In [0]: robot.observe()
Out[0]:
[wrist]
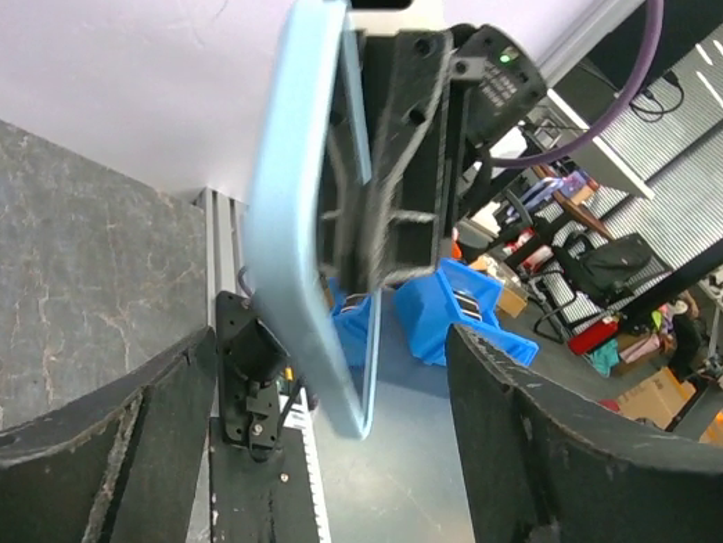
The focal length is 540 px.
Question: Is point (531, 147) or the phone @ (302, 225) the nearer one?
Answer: The phone @ (302, 225)

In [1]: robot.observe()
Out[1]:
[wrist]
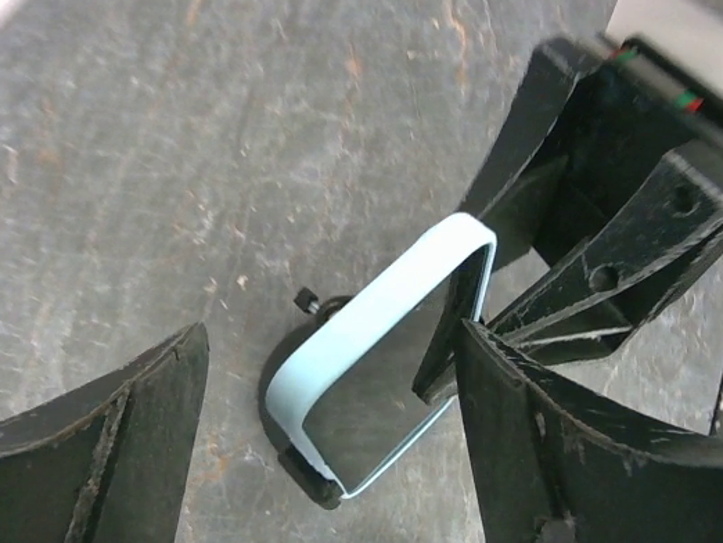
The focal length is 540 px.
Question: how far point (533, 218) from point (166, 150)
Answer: 34.9cm

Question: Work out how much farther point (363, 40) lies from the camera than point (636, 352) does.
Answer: 10.6cm

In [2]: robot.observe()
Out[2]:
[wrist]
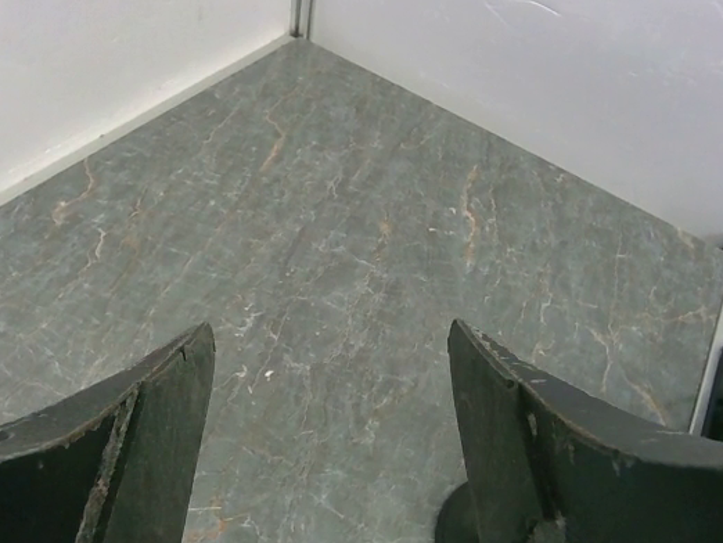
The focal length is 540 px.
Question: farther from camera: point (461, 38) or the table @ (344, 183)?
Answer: Point (461, 38)

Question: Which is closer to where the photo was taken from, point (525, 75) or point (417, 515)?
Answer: Point (417, 515)

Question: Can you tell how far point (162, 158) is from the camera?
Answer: 65.0cm

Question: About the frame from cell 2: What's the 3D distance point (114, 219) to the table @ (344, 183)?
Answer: 27.0cm

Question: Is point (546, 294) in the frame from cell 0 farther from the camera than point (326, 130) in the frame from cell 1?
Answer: Yes

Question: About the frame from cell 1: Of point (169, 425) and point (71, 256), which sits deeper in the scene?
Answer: Point (71, 256)

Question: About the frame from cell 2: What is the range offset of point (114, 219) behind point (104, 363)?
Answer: 10.2cm

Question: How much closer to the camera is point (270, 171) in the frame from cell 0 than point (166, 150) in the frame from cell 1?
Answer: 36.8cm

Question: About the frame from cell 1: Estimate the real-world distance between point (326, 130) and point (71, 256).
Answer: 23.5cm

